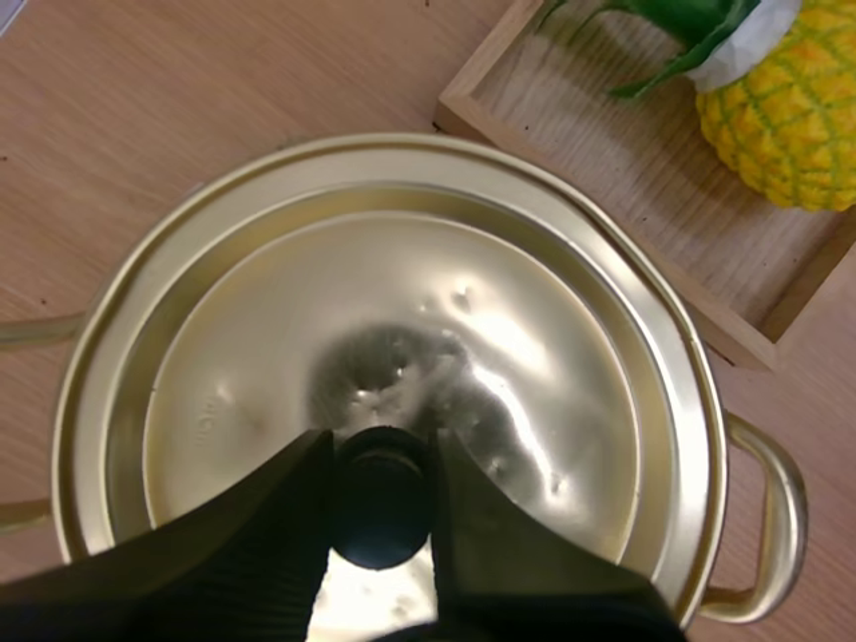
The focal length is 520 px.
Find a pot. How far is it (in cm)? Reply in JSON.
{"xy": [411, 281], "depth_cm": 13.9}
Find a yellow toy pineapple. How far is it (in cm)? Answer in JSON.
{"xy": [771, 63], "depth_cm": 15.4}
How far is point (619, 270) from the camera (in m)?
0.133
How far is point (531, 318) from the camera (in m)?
0.139
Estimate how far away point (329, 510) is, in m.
0.115
